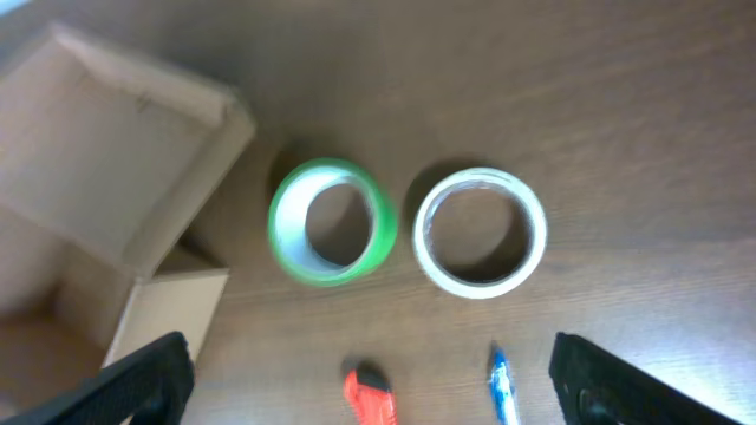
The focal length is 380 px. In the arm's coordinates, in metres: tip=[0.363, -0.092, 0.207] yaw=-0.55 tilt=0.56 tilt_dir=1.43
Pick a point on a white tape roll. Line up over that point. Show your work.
White tape roll: at (491, 178)
Going straight down, the gripper lands at: (438, 278)
Gap right in the picture ≈ 0.039 m
Gap up in the picture ≈ 0.073 m
Picture right, in the arm's axes = (cos(yaw), sin(yaw)) = (cos(-0.55), sin(-0.55)) = (0.853, -0.523)
Picture up, in the arm's axes = (-sin(yaw), cos(yaw)) = (0.523, 0.853)
Move = gap right × picture right + gap up × picture up = 0.039 × (0.853, -0.523) + 0.073 × (0.523, 0.853) = (0.071, 0.042) m
Target = tip + move = (0.363, -0.092) + (0.071, 0.042) = (0.434, -0.050) m
Length of the move = √(0.071² + 0.042²) = 0.082 m
Already lined up (within 0.02 m)? 0.082 ≥ 0.02, so no
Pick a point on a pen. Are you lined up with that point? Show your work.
Pen: at (502, 387)
Going straight down, the gripper lands at: (438, 278)
Gap right in the picture ≈ 0.046 m
Gap up in the picture ≈ -0.081 m
Picture right, in the arm's axes = (cos(yaw), sin(yaw)) = (cos(-0.55), sin(-0.55)) = (0.853, -0.523)
Picture up, in the arm's axes = (-sin(yaw), cos(yaw)) = (0.523, 0.853)
Move = gap right × picture right + gap up × picture up = 0.046 × (0.853, -0.523) + (-0.081) × (0.523, 0.853) = (-0.003, -0.093) m
Target = tip + move = (0.363, -0.092) + (-0.003, -0.093) = (0.360, -0.185) m
Length of the move = √((-0.003)² + (-0.093)²) = 0.093 m
Lined up (within 0.02 m)? 0.093 ≥ 0.02, so no
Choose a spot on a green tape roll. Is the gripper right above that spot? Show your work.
Green tape roll: at (324, 172)
Going straight down, the gripper lands at: (438, 278)
Gap right in the picture ≈ -0.085 m
Gap up in the picture ≈ 0.079 m
Picture right, in the arm's axes = (cos(yaw), sin(yaw)) = (cos(-0.55), sin(-0.55)) = (0.853, -0.523)
Picture up, in the arm's axes = (-sin(yaw), cos(yaw)) = (0.523, 0.853)
Move = gap right × picture right + gap up × picture up = -0.085 × (0.853, -0.523) + 0.079 × (0.523, 0.853) = (-0.031, 0.112) m
Target = tip + move = (0.363, -0.092) + (-0.031, 0.112) = (0.332, 0.020) m
Length of the move = √((-0.031)² + 0.112²) = 0.116 m
Lined up (within 0.02 m)? 0.116 ≥ 0.02, so no
